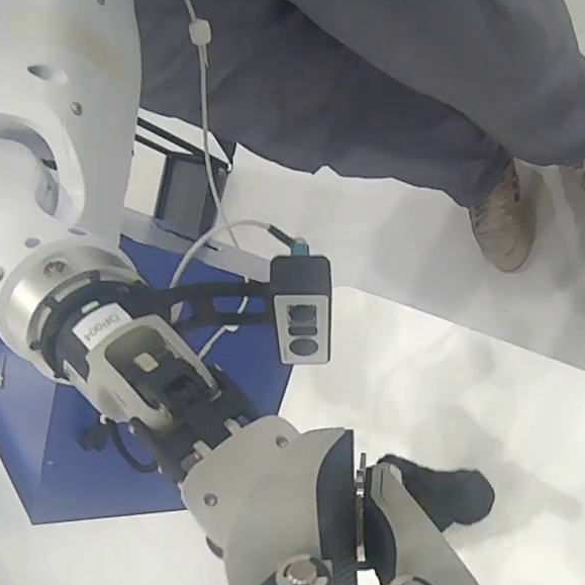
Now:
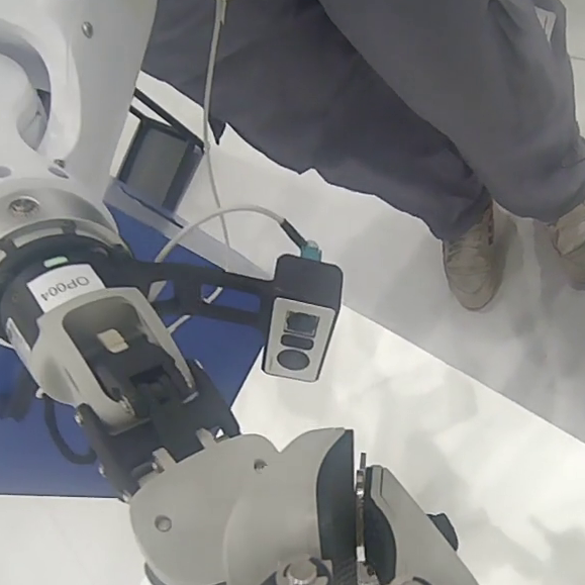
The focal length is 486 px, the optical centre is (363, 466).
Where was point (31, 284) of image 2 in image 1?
[75, 329]
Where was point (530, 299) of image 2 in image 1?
[568, 248]
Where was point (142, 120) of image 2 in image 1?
[167, 154]
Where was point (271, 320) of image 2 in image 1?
[276, 316]
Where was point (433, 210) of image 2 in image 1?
[452, 179]
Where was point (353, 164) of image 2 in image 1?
[362, 152]
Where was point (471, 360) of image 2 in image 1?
[516, 322]
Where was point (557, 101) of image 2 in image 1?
[553, 42]
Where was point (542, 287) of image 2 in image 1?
[578, 233]
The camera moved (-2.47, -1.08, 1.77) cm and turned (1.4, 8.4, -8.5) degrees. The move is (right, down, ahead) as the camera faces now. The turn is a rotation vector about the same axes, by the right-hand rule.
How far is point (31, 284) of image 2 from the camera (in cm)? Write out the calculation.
Same point in image 1: (75, 329)
Lens distortion: too large to triangulate
Depth by eye: about 18.8 cm
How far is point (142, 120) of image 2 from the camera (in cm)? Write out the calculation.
Same point in image 1: (167, 154)
Lens distortion: too large to triangulate
Depth by eye: about 165.8 cm
